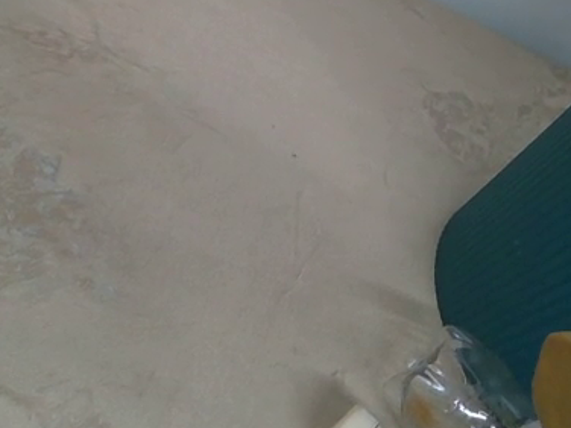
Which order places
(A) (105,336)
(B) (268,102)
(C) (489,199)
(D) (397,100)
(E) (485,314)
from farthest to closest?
(D) (397,100)
(B) (268,102)
(C) (489,199)
(E) (485,314)
(A) (105,336)

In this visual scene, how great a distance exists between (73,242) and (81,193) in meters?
0.030

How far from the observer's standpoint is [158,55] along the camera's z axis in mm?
394

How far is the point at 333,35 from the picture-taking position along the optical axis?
1.586 ft

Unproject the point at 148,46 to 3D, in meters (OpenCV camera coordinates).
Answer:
(-0.095, -0.116, 0.394)

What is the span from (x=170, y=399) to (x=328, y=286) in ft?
0.384

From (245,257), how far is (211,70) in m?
0.142

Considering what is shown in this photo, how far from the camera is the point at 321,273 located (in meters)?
0.364

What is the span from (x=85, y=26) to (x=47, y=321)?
20.4cm

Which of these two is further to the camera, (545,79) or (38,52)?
(545,79)

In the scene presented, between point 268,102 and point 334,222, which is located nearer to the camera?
point 334,222

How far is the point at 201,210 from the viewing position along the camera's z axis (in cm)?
35.0

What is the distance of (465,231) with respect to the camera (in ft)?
1.293

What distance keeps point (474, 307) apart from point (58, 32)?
309mm

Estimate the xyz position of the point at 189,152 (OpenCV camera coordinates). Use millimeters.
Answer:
(-61, -39, 366)

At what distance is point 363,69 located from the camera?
1.571ft

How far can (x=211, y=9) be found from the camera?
439 mm

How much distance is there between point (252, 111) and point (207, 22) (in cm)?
8.5

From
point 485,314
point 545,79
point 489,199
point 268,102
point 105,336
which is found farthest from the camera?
point 545,79

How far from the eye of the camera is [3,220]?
0.296 metres

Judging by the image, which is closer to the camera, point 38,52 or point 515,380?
point 515,380

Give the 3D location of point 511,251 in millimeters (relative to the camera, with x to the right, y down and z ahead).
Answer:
(124, 20, 342)

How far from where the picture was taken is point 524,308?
32.6 centimetres
